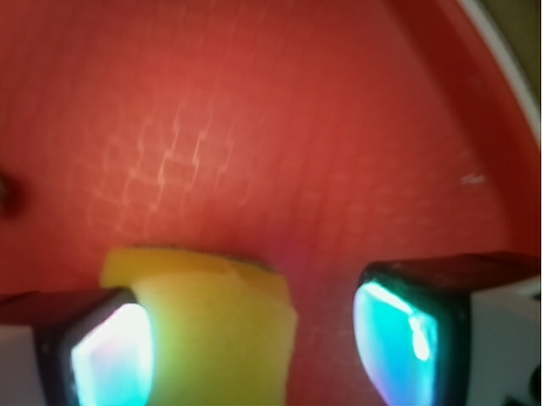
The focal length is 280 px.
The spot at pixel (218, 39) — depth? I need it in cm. 8.9 centimeters
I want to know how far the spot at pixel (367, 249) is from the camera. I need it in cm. 9.8 centimeters
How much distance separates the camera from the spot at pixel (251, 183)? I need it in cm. 9.1 centimeters
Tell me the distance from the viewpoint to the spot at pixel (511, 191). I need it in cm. 9.8 centimeters
